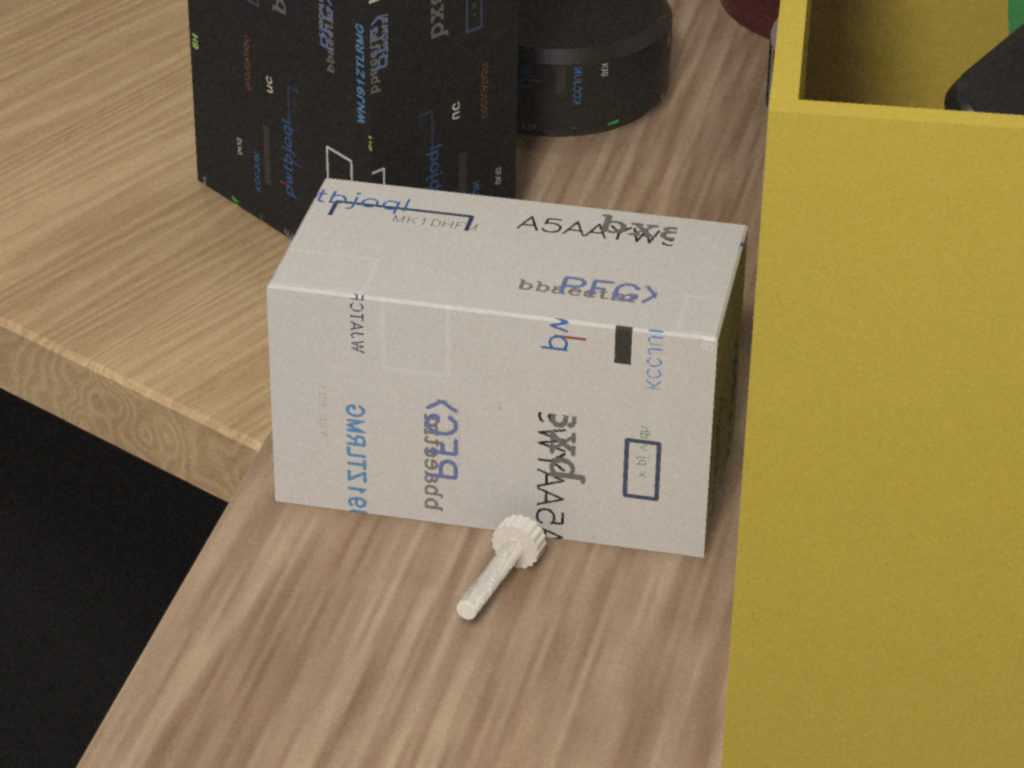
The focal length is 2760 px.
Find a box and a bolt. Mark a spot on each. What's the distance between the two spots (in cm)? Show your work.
Box: pixel (507, 364), depth ≈ 76.1 cm
Bolt: pixel (511, 551), depth ≈ 77.0 cm
Difference across the image ≈ 5.2 cm
Depth difference = 77.0 − 76.1 = 0.9 cm
Total distance = √(difference across the image² + depth difference²) = √(5.2² + 0.9²) = 5.3 cm
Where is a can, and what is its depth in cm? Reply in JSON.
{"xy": [590, 64], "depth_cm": 97.6}
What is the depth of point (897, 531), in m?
0.591
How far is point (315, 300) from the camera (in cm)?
76.3
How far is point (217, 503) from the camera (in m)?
1.586
